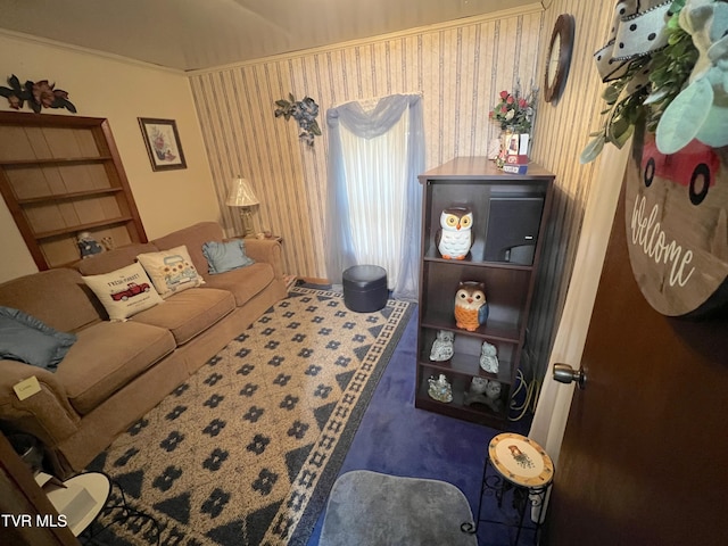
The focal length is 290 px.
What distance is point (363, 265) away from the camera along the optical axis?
3.04 meters

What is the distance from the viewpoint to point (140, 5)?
1.74 metres

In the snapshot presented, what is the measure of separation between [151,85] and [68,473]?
3.09 meters

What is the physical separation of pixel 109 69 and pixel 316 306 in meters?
2.66

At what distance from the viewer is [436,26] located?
223 centimetres

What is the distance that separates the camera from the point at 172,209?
3.04m

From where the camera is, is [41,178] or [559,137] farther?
[41,178]

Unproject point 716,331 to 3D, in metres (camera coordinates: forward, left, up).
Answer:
(0.37, -0.44, -0.07)

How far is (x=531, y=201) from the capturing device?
1.21 m

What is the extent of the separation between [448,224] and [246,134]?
265 centimetres

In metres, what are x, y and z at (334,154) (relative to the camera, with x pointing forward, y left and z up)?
(2.83, 0.28, 1.15)

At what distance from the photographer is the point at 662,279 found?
432 mm

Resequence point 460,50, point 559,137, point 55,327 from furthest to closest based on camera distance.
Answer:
point 460,50 > point 55,327 > point 559,137

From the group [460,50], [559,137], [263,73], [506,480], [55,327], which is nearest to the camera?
[506,480]

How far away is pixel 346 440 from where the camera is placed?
1.60 meters

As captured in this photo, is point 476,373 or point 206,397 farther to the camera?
point 206,397

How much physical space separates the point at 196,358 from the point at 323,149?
2.16 metres

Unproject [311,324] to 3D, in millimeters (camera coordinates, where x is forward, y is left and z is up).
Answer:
(2660, 479, -469)

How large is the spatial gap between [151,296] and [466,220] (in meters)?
2.33

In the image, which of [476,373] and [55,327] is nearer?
[476,373]

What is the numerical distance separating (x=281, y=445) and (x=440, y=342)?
3.42ft

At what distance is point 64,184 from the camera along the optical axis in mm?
2326

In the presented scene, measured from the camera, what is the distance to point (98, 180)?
100.0 inches
